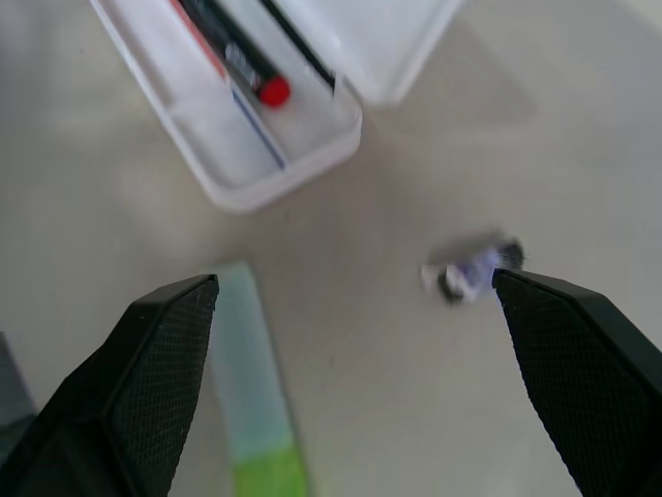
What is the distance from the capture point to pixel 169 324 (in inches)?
2.85

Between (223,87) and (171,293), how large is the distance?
0.650 ft

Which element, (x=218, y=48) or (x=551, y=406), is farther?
(x=218, y=48)

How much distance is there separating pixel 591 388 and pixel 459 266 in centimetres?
15.1

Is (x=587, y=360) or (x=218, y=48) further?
(x=218, y=48)

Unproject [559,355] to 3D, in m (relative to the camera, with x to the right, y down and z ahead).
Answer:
(0.044, 0.020, 0.076)

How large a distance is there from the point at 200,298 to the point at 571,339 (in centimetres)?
7.4

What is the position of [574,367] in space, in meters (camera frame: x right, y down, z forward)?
(0.044, 0.021, 0.071)

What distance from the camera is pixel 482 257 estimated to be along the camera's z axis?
0.218 metres

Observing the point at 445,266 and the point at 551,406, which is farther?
the point at 445,266

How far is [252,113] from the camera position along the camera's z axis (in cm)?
23.5

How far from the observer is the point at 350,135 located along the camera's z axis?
22.9 centimetres

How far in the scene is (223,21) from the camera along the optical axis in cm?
24.2

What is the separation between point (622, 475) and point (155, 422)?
73mm

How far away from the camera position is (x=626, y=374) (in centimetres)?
6.0

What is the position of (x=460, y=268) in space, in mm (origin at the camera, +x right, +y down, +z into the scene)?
(71, 11, 215)

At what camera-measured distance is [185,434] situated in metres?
0.080

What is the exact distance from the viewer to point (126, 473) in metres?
0.059

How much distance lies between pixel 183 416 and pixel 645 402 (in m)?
0.076

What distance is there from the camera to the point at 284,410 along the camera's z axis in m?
0.192
